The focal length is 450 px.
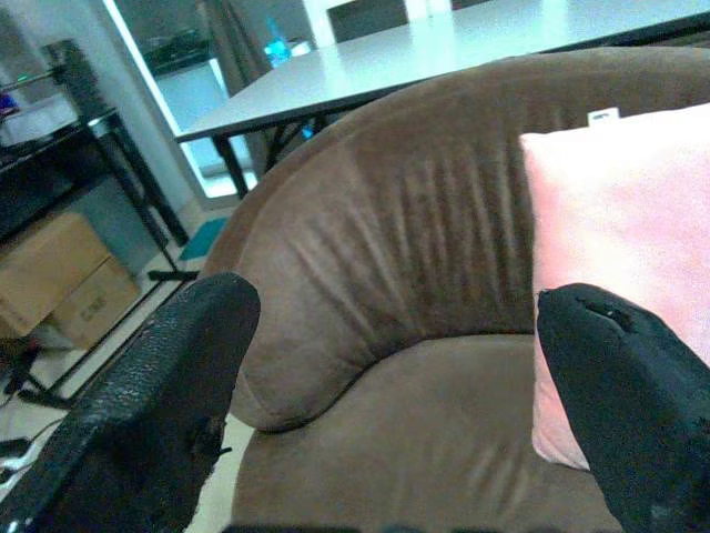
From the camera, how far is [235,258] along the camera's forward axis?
0.621 meters

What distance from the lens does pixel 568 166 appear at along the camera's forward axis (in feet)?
1.598

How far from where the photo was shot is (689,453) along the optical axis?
2.36 inches

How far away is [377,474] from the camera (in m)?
0.552

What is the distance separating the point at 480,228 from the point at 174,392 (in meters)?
0.615

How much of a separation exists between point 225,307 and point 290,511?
564mm

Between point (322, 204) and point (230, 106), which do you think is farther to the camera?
point (230, 106)

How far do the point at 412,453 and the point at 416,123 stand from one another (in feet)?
1.486

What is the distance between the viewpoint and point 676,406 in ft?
0.195

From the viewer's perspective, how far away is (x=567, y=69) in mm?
598

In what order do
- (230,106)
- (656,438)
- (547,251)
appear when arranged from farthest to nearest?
(230,106) → (547,251) → (656,438)

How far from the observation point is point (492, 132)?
623mm

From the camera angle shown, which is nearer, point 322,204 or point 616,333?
point 616,333

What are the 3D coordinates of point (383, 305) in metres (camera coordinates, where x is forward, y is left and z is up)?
(0.700, -0.032, -0.062)

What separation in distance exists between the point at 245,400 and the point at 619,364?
607 millimetres

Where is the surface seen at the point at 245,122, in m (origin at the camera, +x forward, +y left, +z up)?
(0.882, 0.229, 0.281)

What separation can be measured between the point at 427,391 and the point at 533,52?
0.536 m

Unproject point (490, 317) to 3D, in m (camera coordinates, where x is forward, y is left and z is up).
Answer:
(0.691, -0.197, -0.078)

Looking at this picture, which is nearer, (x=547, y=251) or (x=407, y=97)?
(x=547, y=251)

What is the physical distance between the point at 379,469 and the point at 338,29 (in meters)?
1.235

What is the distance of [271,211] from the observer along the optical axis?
64.6cm

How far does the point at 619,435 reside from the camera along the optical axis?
0.070m

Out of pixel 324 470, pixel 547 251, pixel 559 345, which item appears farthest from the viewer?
pixel 324 470
